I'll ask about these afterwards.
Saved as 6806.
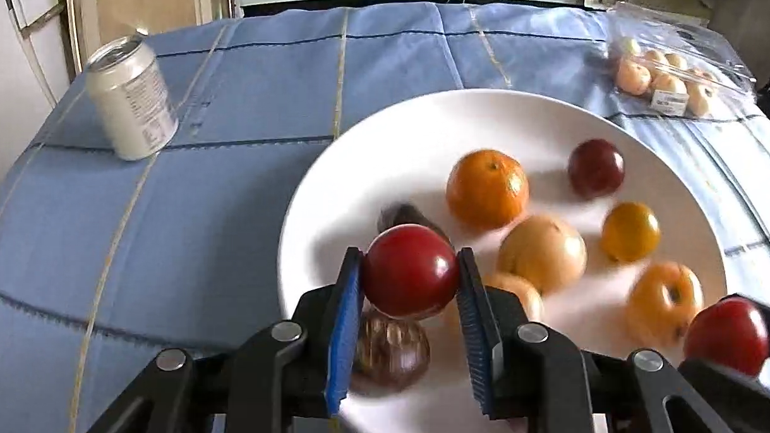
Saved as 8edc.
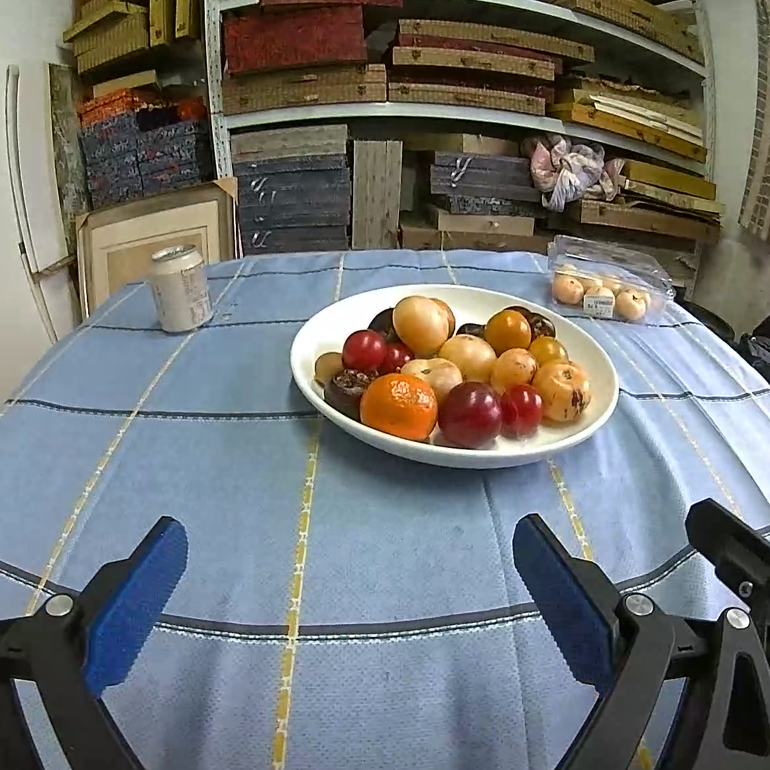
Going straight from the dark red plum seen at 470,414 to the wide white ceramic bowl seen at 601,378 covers 133 mm.
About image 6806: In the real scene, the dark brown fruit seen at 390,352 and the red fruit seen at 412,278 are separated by 60 mm, point to point.
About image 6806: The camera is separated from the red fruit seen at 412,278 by 104 mm.
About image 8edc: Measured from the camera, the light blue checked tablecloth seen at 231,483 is 242 mm away.
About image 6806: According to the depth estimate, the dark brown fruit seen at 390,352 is 143 mm from the camera.
